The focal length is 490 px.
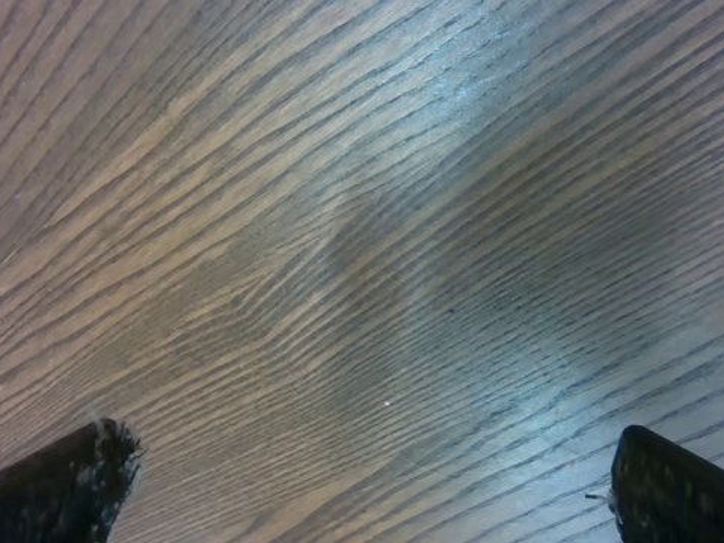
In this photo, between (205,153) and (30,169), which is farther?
(30,169)

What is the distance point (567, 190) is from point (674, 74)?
0.045 metres

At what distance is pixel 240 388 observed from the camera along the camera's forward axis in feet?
0.710

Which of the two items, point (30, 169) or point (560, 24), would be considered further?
point (30, 169)

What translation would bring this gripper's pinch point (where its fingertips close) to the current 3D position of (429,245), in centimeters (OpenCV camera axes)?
(2.1, -4.4, 8.1)

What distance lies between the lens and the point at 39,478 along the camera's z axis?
72mm

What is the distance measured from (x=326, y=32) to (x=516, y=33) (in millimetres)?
62

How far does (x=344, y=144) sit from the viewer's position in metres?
0.174

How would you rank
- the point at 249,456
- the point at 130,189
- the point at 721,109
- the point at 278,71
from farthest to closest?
the point at 249,456 → the point at 130,189 → the point at 278,71 → the point at 721,109

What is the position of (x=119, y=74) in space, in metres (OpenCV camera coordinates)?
(-0.092, -0.075, 0.189)

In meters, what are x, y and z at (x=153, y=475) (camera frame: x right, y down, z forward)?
(-0.103, 0.102, 0.245)

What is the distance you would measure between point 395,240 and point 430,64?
0.061 meters

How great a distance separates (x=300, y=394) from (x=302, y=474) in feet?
0.135

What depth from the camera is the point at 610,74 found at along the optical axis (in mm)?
146

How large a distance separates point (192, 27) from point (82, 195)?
86 mm

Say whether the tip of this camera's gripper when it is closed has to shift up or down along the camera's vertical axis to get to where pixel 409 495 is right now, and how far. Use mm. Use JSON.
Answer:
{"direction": "down", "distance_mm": 62}

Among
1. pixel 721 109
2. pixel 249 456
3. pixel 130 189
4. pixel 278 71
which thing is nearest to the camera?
pixel 721 109

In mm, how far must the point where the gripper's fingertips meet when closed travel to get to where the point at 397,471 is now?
124

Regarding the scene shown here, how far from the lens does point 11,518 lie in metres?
0.064

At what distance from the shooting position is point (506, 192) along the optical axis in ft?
0.537

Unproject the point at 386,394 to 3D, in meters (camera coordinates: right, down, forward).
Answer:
(0.010, 0.050, 0.198)

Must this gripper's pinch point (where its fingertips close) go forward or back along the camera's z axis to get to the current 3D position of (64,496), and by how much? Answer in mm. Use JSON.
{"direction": "back", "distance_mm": 21}

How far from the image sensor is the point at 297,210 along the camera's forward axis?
185mm

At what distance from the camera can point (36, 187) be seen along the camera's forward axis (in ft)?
0.702

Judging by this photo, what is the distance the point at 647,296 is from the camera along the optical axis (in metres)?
0.161

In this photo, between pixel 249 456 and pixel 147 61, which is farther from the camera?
pixel 249 456

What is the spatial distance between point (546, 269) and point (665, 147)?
52mm
